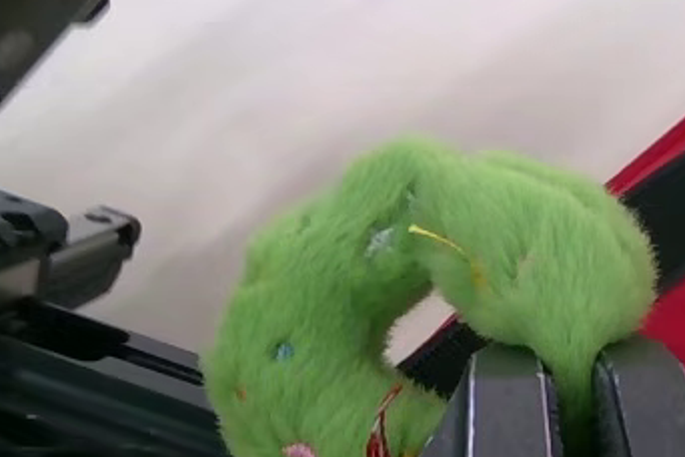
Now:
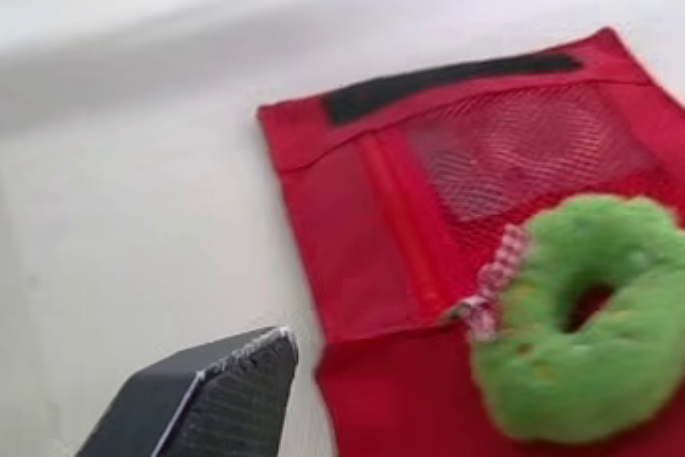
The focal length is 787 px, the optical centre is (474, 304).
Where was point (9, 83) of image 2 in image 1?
out of view
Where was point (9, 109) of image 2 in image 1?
out of view
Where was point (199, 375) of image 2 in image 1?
on the gripper
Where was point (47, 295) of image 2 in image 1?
out of view
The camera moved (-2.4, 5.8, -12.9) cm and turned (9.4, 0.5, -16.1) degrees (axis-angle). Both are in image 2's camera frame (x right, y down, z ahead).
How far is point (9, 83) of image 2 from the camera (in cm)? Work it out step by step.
Same point in image 1: out of view, so can't triangulate
Depth ≈ 39.8 cm
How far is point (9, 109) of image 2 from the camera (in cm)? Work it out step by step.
Same point in image 1: out of view, so can't triangulate
Depth ≈ 38.1 cm
